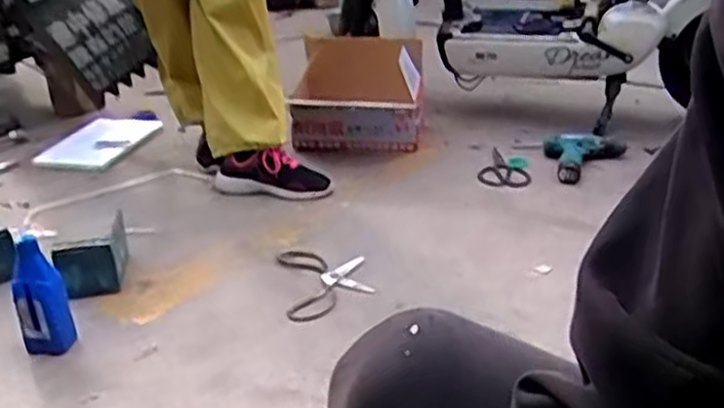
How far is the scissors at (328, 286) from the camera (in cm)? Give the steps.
Edges: (275, 259), (365, 259)
Real span parallel to the image plane ~ 15.1 cm
Span in the image = 365 - 275 = 90 px
Focal length ~ 770 px
Depth = focal length * real span / span in the image = 770 * 15.1 / 90 = 129.2 cm
